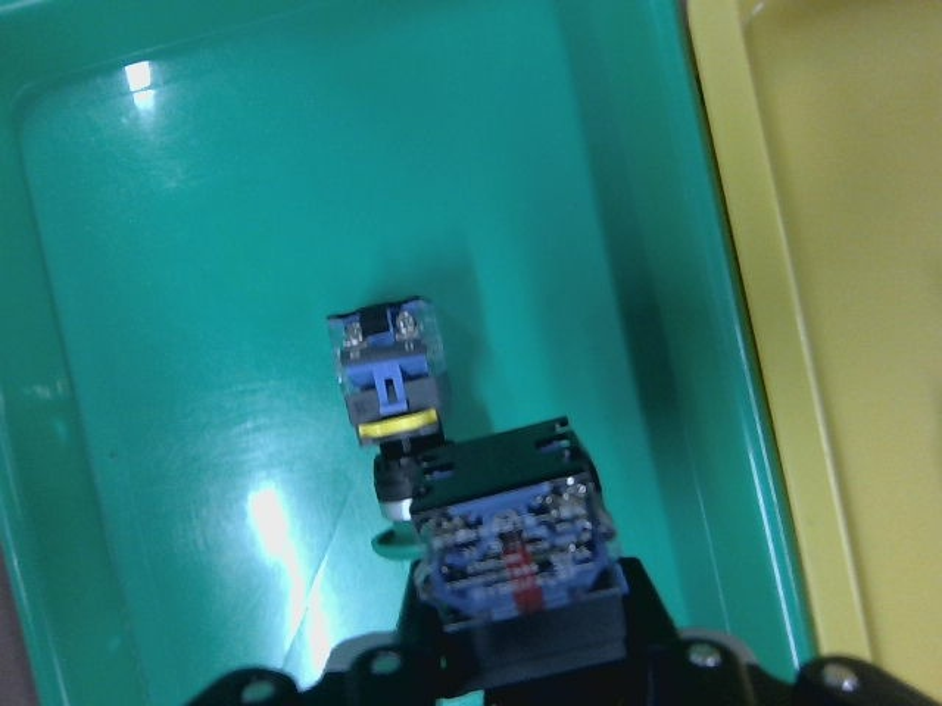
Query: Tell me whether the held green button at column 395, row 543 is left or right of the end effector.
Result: From what I can see, left.
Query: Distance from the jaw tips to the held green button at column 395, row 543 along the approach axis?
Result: Around 6.8 centimeters forward.
